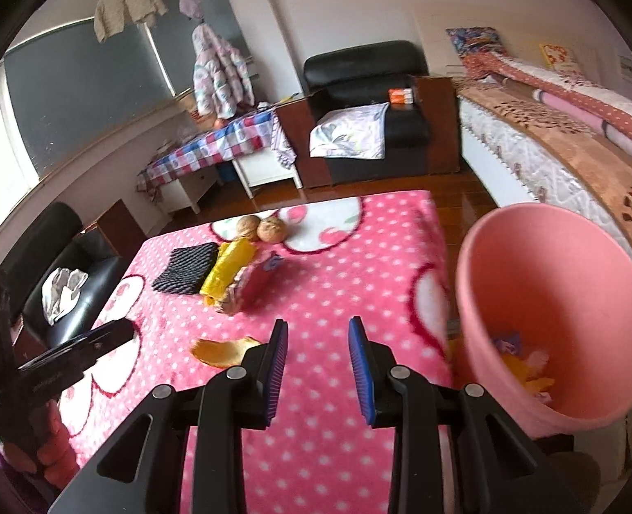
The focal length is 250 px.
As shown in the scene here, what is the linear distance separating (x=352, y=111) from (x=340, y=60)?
504 mm

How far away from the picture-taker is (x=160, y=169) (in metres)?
1.523

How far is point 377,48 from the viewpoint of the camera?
3.976 ft

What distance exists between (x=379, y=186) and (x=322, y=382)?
1256 mm

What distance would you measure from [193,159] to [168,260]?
137.7cm

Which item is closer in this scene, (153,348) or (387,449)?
(387,449)

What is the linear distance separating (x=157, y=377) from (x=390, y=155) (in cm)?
130.1

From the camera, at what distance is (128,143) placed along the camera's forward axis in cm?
145.2

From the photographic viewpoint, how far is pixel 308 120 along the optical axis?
45.54 inches

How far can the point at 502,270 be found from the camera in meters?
0.212

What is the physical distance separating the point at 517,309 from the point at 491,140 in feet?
2.588

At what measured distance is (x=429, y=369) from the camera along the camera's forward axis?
14.5 centimetres

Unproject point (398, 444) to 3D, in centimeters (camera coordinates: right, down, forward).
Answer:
(2.1, 4.8, 4.9)

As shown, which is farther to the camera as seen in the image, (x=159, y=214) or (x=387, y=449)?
(x=159, y=214)

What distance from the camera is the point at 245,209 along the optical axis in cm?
158.6

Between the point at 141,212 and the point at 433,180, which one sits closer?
the point at 433,180

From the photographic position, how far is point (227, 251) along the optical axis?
0.293m

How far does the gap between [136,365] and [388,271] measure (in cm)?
30.6

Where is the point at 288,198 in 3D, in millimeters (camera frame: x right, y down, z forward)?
(-164, -357, 1500)

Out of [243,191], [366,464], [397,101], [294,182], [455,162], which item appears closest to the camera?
[366,464]

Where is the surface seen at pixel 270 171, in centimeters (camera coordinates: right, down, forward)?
(-28.1, -53.3, 149.8)

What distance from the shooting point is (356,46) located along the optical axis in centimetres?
130.6

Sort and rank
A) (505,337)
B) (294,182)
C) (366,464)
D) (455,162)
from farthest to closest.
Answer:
(294,182) → (455,162) → (505,337) → (366,464)
